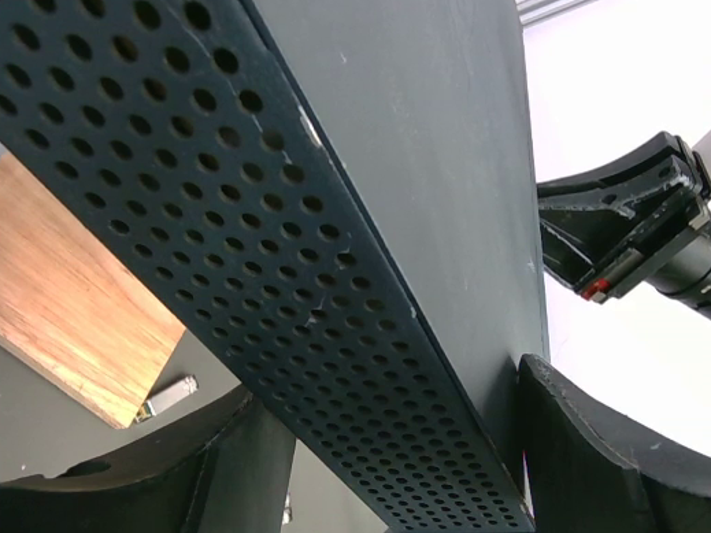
Input: how far sideways is the wooden square at <54, 299> from the tool tip
Answer "can't see it" if you can't see it.
Output: That's 22.5 centimeters left.
